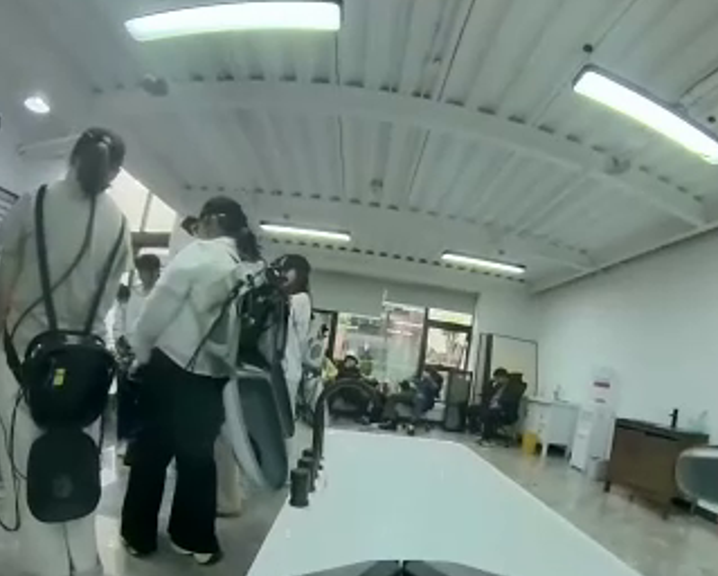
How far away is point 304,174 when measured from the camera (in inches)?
160.12

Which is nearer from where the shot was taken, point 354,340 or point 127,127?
point 127,127

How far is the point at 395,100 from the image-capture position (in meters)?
2.630

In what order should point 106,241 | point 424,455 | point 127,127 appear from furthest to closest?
point 127,127 → point 424,455 → point 106,241

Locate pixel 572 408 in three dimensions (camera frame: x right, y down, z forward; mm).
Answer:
(3026, 1564, 4013)

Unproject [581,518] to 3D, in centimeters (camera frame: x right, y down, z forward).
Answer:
(178.4, 174.4, 192.0)

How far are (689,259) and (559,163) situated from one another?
209.1cm

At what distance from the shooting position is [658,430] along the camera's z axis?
2205 millimetres

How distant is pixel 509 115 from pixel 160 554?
141.76 inches

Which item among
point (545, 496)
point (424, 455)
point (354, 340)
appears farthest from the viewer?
point (354, 340)

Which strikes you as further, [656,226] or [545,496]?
[656,226]

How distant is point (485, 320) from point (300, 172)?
10.503 feet

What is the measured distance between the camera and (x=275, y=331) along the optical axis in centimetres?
141.2

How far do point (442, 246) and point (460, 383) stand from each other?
78.14 inches

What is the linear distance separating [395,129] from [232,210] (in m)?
2.126

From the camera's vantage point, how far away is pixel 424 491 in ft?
2.936

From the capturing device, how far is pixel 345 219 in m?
4.777

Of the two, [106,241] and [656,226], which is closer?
[106,241]

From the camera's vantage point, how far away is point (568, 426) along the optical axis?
3971mm

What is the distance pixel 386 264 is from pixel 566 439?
12.198 ft

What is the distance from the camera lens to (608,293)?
404.0 cm

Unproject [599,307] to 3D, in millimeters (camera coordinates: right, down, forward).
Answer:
(3343, 98, 4142)

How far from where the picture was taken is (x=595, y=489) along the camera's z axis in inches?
102.99
